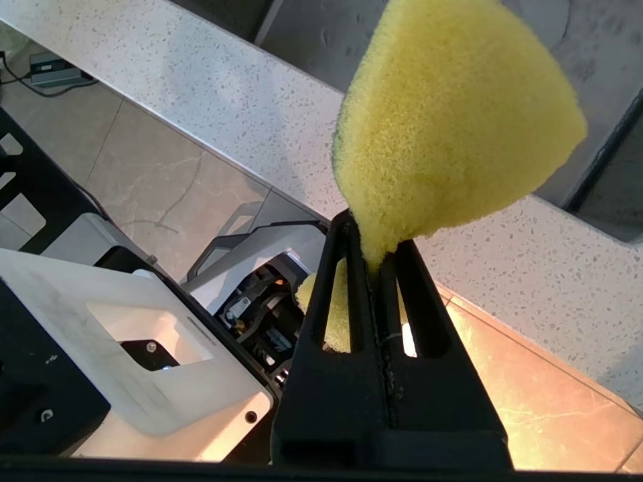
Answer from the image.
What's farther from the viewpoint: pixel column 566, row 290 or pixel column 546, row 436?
pixel column 546, row 436
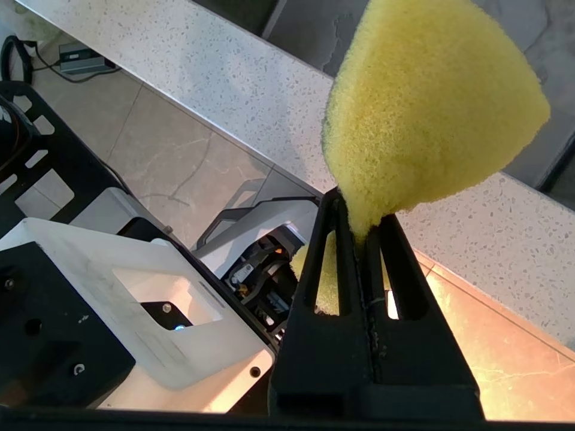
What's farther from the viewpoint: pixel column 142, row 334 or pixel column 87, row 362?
pixel column 142, row 334
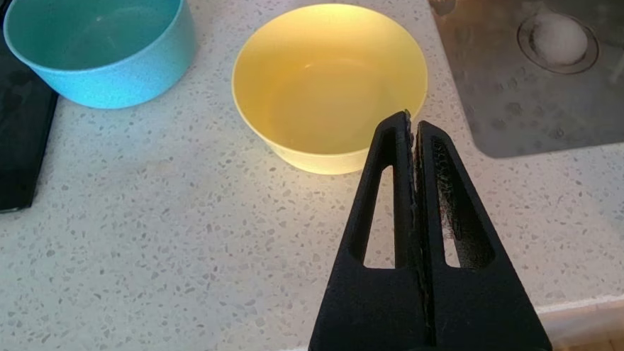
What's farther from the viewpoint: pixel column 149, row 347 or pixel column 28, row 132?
pixel column 28, row 132
